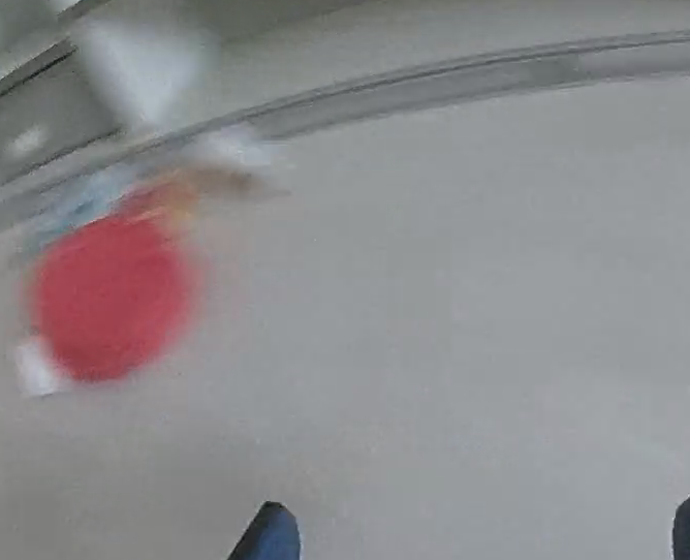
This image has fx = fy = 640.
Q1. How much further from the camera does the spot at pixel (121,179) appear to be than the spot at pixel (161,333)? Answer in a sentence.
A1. The extra depth of the spot at pixel (121,179) over the spot at pixel (161,333) is 10.5 centimetres.

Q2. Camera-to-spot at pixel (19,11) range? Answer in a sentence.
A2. The estimated depth of the spot at pixel (19,11) from the camera is 57.1 centimetres.

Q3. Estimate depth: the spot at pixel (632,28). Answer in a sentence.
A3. The camera sees the spot at pixel (632,28) at a depth of 32.2 centimetres.

